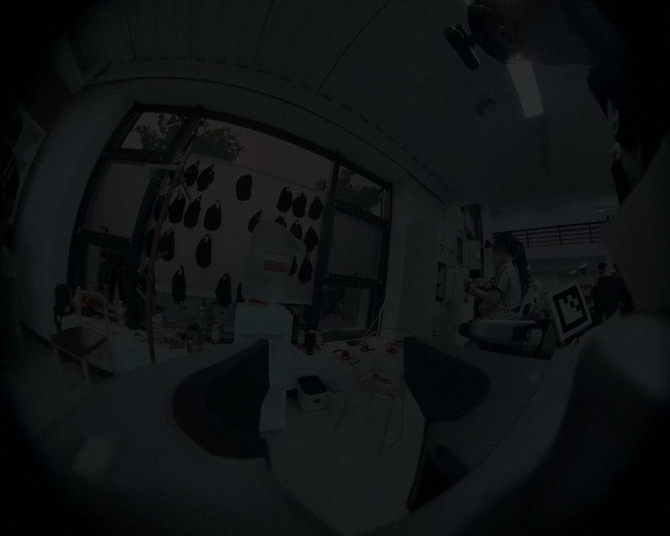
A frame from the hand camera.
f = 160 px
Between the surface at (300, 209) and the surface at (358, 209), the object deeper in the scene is the surface at (358, 209).
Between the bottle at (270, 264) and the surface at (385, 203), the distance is 1.98 m.
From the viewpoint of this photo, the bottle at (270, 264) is 0.81 m away.
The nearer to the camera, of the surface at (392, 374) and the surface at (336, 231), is the surface at (392, 374).
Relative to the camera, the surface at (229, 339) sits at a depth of 1.15 m.
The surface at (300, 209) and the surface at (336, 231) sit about 0.45 m from each other.
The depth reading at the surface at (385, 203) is 2.21 m.
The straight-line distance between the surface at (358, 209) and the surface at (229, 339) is 1.91 m.
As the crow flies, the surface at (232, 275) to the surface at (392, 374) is 1.66 m.
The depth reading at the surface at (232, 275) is 1.24 m.
